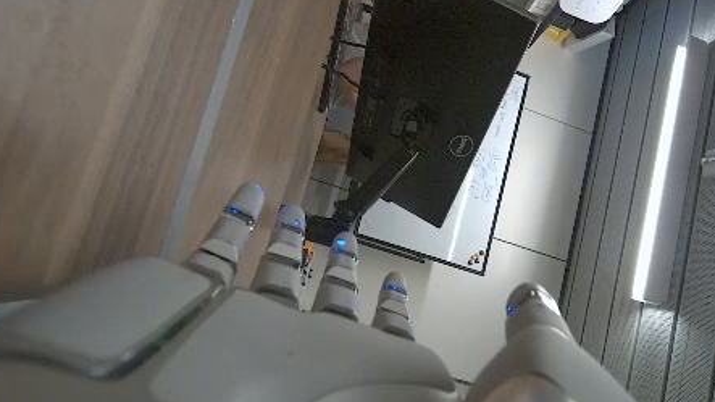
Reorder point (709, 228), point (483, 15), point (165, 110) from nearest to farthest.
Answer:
point (165, 110) → point (483, 15) → point (709, 228)

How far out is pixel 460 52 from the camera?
814 millimetres

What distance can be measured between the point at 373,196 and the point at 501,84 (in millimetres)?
378

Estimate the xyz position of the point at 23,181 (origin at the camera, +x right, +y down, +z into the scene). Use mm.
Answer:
(-111, -5, 141)

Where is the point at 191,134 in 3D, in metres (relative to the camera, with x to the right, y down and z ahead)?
(-0.101, -0.037, 0.246)

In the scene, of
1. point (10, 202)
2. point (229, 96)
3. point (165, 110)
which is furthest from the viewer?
point (229, 96)

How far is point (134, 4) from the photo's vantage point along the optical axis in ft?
0.56

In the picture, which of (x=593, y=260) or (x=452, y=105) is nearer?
(x=452, y=105)

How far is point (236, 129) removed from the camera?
0.32m

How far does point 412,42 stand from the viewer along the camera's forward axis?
0.86 metres

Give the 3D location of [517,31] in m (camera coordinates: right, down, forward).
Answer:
(0.340, -0.329, 0.735)

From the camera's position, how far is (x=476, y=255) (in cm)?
195.1

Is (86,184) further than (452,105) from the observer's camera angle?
No

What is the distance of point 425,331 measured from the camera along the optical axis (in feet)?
6.97

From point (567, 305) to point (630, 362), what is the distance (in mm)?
577

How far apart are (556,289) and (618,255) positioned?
49.4cm

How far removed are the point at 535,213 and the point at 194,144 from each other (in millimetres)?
2362

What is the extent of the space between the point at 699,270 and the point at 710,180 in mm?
376

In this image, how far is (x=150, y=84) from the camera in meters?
0.20

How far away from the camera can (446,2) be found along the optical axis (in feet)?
2.55

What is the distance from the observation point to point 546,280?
217.4cm

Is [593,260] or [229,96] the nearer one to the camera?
[229,96]

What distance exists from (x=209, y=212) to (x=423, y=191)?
2.732 feet
